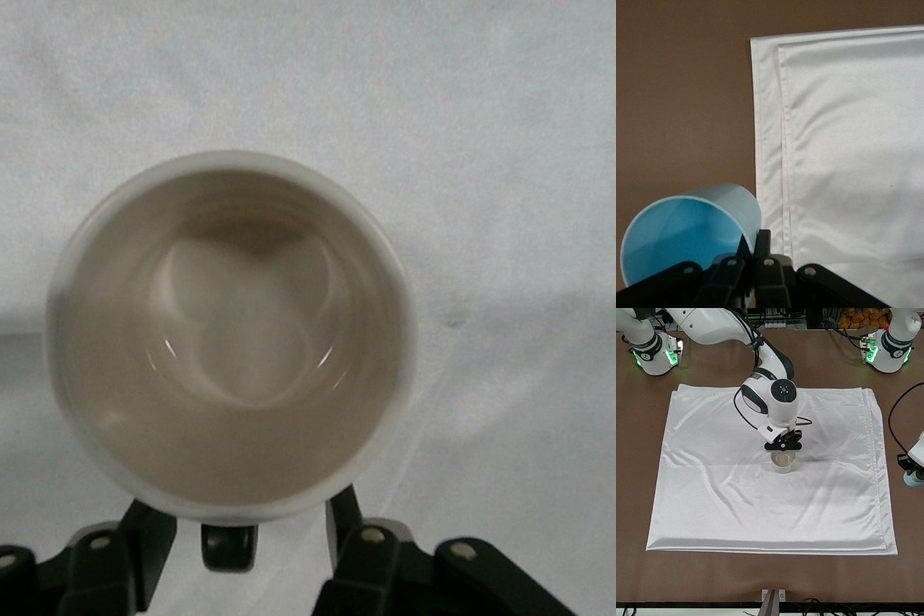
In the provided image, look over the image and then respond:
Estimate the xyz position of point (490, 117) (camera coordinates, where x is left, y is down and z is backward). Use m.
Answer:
(-0.076, -0.080, -0.211)

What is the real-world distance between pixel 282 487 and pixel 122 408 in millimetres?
52

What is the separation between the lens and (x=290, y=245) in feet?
0.617

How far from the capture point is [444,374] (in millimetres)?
220

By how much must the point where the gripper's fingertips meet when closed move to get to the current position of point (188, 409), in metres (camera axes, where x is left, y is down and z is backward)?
(0.022, -0.025, -0.006)

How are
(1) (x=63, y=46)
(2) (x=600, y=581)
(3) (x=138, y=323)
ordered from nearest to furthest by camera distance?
(3) (x=138, y=323) < (1) (x=63, y=46) < (2) (x=600, y=581)

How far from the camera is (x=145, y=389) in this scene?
0.161 m

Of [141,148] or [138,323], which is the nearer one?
[138,323]

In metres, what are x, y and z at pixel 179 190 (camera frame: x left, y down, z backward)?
(0.038, -0.035, -0.145)

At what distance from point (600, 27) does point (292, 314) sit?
17.4 cm

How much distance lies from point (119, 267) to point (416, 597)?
0.386 ft

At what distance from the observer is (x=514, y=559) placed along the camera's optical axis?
230 millimetres

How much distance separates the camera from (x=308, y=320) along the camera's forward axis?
19.1 cm

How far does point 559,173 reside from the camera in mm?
214

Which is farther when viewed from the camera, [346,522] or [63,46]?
[63,46]

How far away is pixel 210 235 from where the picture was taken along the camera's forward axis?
0.186m

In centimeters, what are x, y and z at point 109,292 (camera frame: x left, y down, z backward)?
(6.0, -0.4, -14.7)

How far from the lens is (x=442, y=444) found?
222mm

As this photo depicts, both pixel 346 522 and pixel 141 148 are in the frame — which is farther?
pixel 141 148

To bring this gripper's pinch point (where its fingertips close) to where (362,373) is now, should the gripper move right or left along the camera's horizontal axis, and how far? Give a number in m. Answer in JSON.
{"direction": "right", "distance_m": 0.039}

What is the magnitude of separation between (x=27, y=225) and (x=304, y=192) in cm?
12.1

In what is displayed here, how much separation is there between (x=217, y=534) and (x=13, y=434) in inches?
4.94

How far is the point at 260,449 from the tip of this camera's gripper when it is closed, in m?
0.018

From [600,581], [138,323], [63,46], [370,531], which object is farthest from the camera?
[600,581]

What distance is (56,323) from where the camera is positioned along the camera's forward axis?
12.1 cm

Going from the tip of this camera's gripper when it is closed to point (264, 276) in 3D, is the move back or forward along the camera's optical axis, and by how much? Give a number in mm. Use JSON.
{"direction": "forward", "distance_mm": 26}
